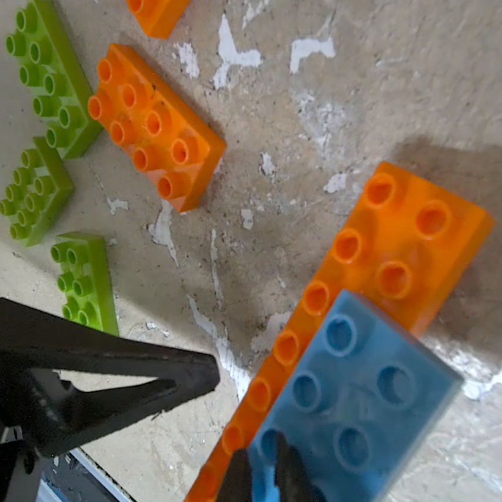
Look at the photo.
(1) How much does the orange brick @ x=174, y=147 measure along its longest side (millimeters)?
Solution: 62 millimeters end to end.
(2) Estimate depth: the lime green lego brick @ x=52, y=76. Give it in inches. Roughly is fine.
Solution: Somewhere near 7 inches.
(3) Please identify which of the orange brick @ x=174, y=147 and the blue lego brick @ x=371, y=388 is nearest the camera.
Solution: The blue lego brick is nearer.
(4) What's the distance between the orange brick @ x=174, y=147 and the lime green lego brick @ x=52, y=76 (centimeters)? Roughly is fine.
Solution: It's about 8 centimeters.
